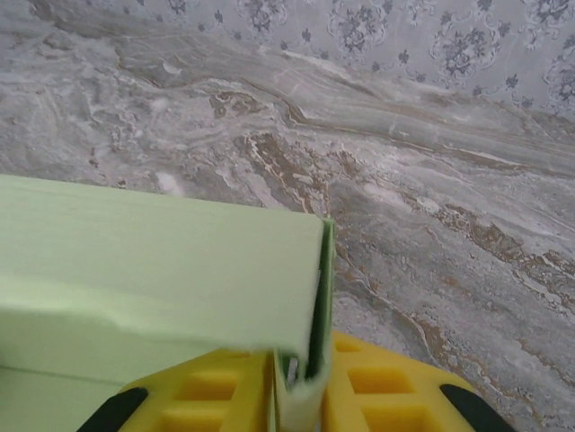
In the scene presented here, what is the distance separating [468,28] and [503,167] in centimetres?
15.9

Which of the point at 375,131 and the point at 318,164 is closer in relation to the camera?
the point at 318,164

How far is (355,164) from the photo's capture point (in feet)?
0.922

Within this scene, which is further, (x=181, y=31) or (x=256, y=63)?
(x=181, y=31)

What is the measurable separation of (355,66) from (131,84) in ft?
0.789

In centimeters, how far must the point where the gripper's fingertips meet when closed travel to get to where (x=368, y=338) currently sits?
10.4

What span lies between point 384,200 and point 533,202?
117mm

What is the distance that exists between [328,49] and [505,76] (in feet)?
0.637

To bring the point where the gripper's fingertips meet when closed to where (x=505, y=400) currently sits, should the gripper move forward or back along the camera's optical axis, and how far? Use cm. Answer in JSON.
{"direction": "forward", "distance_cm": 7.5}

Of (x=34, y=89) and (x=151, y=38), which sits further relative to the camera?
(x=151, y=38)

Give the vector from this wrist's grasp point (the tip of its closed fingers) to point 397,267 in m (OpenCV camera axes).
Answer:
(0.066, -0.004, 0.123)

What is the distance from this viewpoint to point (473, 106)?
0.359 m

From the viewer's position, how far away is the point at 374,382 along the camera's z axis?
7.2cm

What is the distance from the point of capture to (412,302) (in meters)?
0.201

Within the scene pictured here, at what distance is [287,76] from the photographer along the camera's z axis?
0.374m

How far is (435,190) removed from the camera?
267 mm

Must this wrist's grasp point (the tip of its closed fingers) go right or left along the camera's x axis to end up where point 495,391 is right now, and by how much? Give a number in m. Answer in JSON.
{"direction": "right", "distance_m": 0.101}

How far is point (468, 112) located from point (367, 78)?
0.362 feet

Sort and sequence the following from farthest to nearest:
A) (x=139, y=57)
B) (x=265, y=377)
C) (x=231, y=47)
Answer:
(x=231, y=47) > (x=139, y=57) > (x=265, y=377)

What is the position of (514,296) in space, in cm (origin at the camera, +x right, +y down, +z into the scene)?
(13.5, 4.8, 20.8)

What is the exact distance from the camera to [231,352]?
0.079 m

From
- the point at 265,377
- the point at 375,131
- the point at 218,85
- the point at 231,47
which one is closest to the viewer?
the point at 265,377

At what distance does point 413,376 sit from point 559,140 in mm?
362

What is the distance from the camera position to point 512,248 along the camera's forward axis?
0.764 feet

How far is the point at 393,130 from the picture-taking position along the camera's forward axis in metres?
0.319

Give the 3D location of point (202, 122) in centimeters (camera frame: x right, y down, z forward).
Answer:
(-7.5, -8.1, 30.5)

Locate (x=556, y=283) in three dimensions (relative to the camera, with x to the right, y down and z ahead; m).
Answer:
(0.167, 0.042, 0.217)
